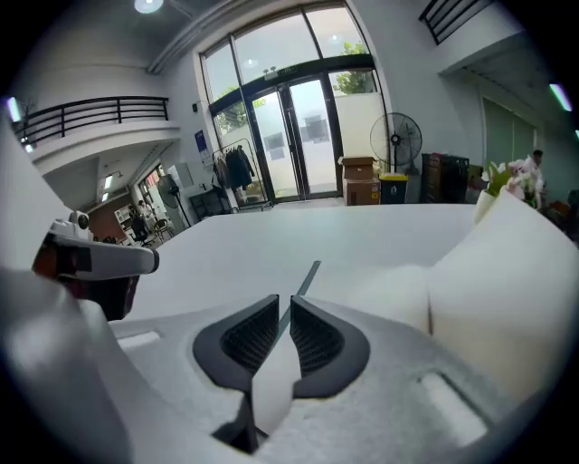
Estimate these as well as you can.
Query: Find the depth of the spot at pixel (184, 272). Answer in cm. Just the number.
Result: 26.1
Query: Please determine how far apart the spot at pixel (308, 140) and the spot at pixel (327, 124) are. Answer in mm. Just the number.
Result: 476
